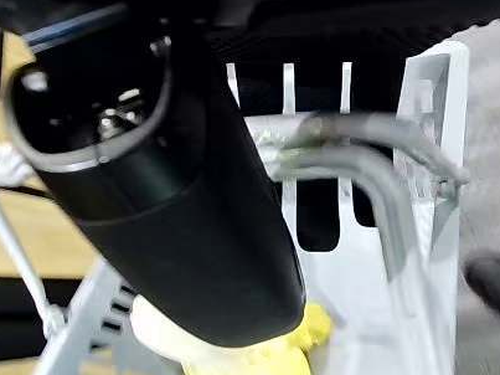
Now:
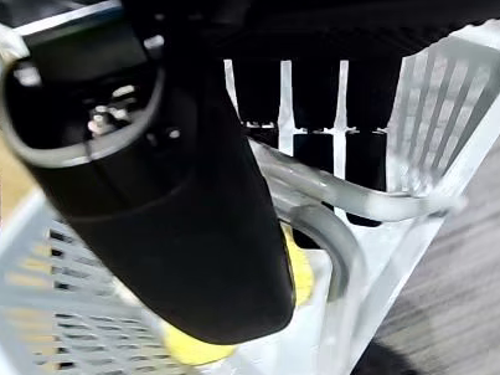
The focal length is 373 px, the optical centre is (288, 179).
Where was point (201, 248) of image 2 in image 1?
on the gripper
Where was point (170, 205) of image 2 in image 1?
on the gripper
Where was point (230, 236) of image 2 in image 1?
on the gripper
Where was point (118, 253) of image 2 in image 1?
on the gripper
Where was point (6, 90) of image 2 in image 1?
on the gripper
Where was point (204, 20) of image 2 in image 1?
on the gripper
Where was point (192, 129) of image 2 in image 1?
on the gripper
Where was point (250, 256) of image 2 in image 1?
on the gripper
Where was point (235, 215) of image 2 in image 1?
on the gripper
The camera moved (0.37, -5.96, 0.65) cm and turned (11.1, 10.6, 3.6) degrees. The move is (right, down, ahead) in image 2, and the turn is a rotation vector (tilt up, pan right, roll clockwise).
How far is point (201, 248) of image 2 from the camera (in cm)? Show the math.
Same point in image 1: it moves with the camera, so can't triangulate
Depth ≈ 7.5 cm
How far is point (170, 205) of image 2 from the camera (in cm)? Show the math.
Same point in image 1: it moves with the camera, so can't triangulate
Depth ≈ 6.5 cm
